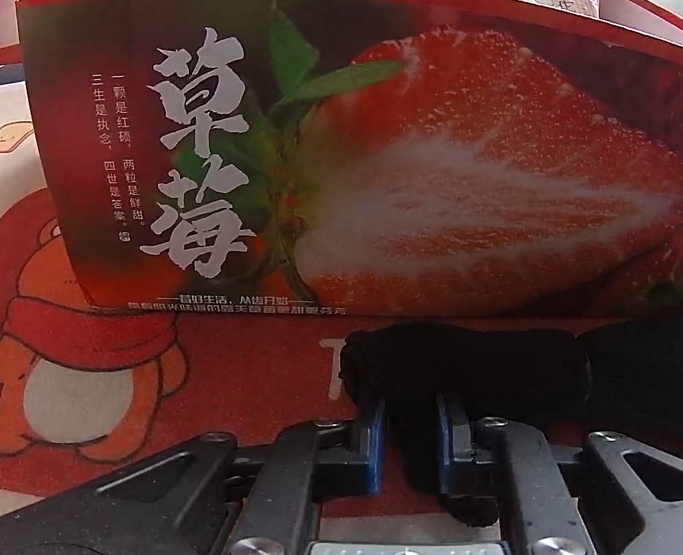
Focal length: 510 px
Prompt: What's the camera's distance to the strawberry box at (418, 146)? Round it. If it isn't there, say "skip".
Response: 15 cm.

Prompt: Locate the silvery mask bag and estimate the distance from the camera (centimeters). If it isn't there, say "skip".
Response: skip

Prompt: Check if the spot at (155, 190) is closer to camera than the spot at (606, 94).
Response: No.

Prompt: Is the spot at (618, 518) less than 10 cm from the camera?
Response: Yes.

